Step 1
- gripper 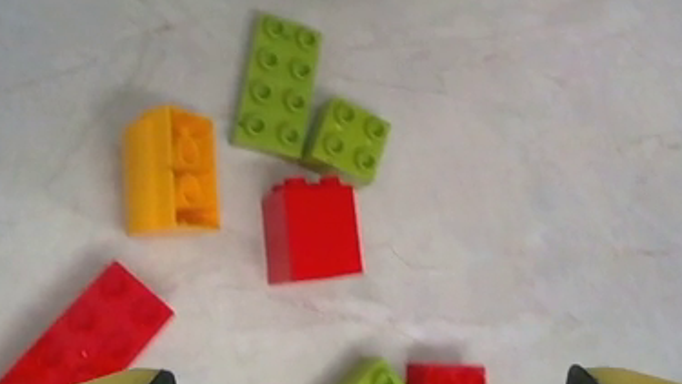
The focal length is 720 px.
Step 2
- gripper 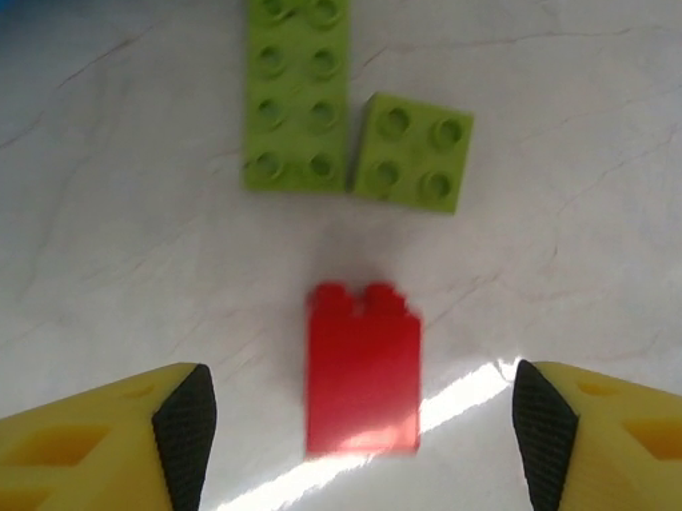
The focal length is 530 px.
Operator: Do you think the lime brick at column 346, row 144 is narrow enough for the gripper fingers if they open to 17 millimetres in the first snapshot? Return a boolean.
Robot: False
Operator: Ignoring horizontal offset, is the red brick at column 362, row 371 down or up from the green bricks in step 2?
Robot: Down
